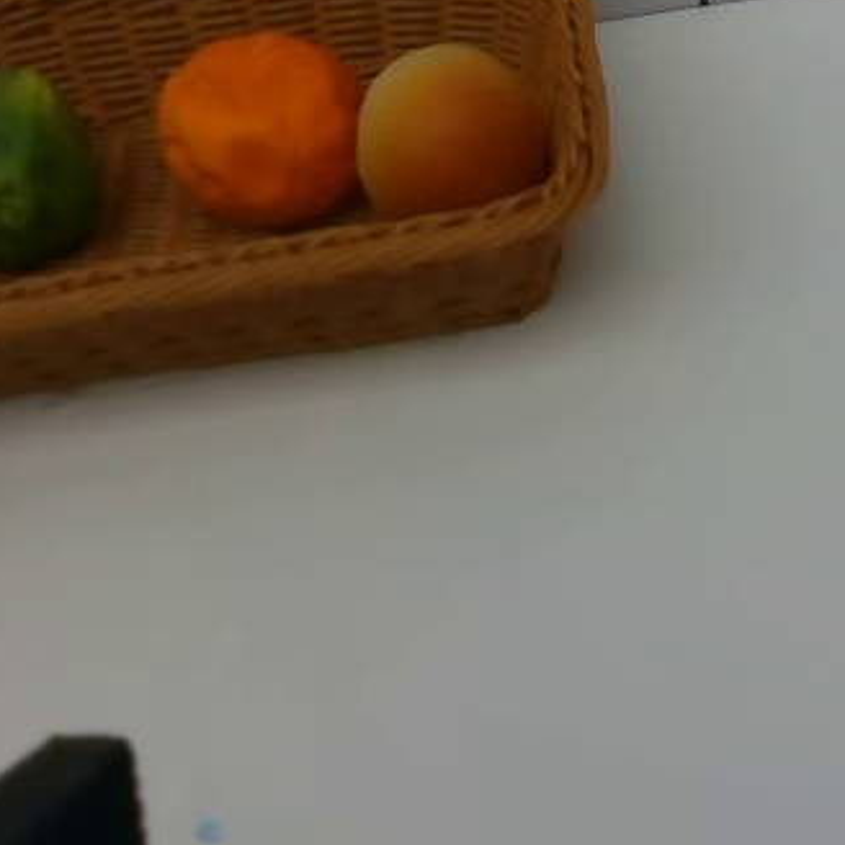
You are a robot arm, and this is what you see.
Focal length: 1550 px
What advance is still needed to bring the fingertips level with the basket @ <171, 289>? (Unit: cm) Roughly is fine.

37 centimetres.

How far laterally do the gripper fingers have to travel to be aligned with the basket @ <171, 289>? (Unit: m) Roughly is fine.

Left 0.15 metres.

